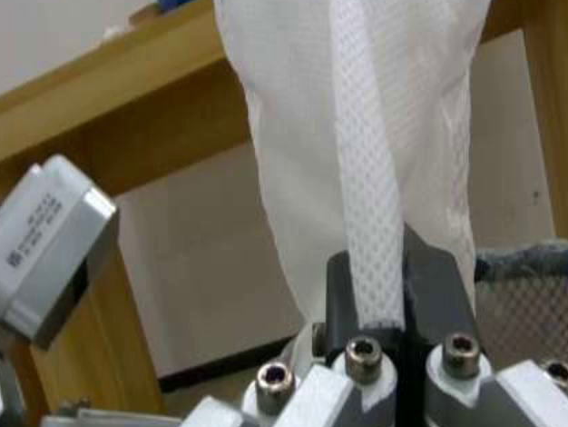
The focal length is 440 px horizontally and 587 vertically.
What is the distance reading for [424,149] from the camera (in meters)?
0.136

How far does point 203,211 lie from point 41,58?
1.943 feet

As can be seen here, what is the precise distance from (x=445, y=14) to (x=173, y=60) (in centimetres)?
90.9

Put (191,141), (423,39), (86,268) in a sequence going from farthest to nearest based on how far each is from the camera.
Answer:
(191,141), (86,268), (423,39)

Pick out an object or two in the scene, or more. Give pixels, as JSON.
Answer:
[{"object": "sole", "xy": [359, 98]}]

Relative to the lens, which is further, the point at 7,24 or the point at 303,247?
the point at 7,24

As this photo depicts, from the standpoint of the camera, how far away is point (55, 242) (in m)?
0.160

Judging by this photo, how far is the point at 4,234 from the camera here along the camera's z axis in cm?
15.5

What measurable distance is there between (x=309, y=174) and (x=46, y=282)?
91 mm

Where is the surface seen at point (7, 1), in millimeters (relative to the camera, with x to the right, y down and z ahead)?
(-819, -475, 1472)

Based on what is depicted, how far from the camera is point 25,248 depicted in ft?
0.512

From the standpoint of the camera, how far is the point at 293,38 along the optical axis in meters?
0.144

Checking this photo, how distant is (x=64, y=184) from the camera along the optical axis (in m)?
0.165

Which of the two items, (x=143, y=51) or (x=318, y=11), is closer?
(x=318, y=11)

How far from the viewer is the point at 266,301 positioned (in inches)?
59.27

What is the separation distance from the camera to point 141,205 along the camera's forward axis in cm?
156.5

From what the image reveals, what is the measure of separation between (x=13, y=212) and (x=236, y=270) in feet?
4.475

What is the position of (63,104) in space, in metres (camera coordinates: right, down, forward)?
(-0.484, -0.181, 1.067)
